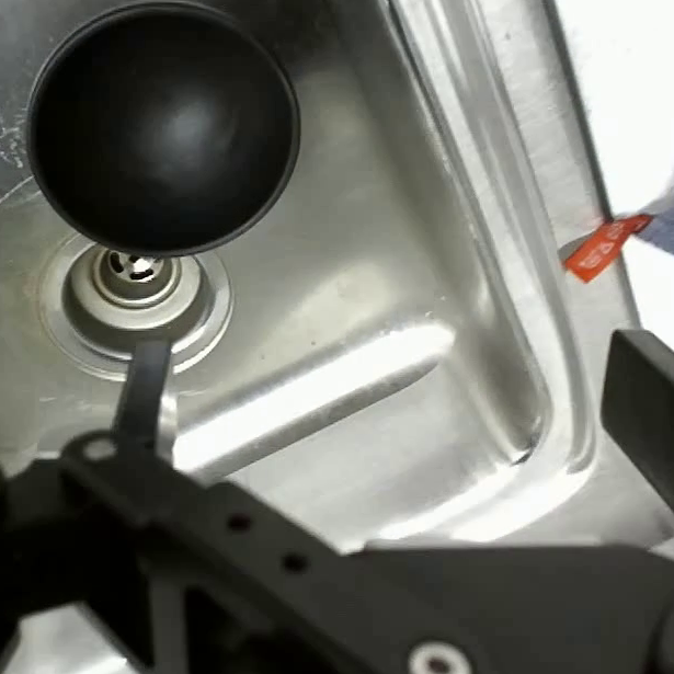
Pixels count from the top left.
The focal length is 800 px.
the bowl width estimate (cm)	12.1
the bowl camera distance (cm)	37.9
